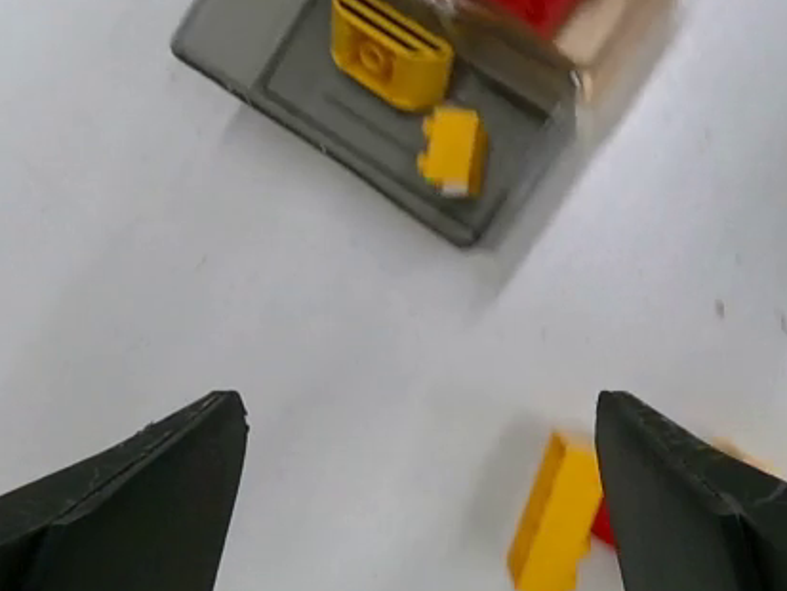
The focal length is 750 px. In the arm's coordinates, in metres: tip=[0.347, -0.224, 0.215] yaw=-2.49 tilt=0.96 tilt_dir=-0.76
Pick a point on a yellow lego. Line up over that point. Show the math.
Yellow lego: pixel (393, 56)
Going straight down, the gripper lands at: (527, 380)
Offset right in the image ≈ -0.053 m
Offset up in the image ≈ 0.145 m
Image right, in the arm's axes = (cos(yaw), sin(yaw)) = (cos(-2.49), sin(-2.49)) = (-0.795, -0.606)
Image up, in the arm's axes = (-sin(yaw), cos(yaw)) = (0.606, -0.795)
Move = offset right · image right + offset up · image up = -0.053 · (-0.795, -0.606) + 0.145 · (0.606, -0.795) = (0.130, -0.083) m
Target = tip + move = (0.347, -0.224) + (0.130, -0.083) = (0.477, -0.307) m
Distance to move = √(0.130² + (-0.083)²) = 0.154 m
Lined up before moving (within 0.02 m)? 0.154 ≥ 0.02, so no
